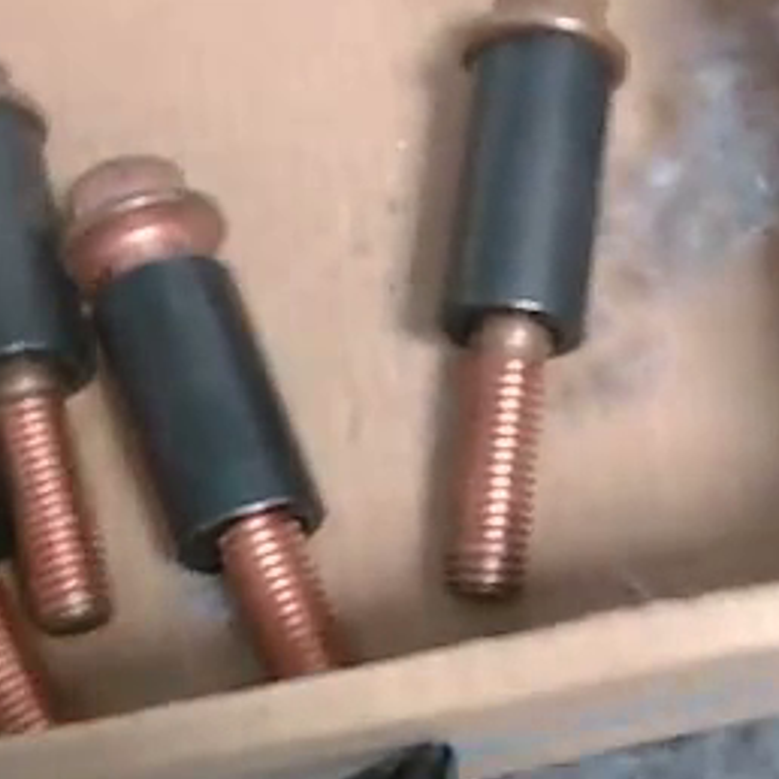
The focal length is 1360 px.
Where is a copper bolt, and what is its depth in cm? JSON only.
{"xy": [502, 372], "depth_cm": 15.6}
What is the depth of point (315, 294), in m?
0.174
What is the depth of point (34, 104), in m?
0.173
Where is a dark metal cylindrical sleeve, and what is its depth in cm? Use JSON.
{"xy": [173, 321], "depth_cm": 15.8}
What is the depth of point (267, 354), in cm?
16.4
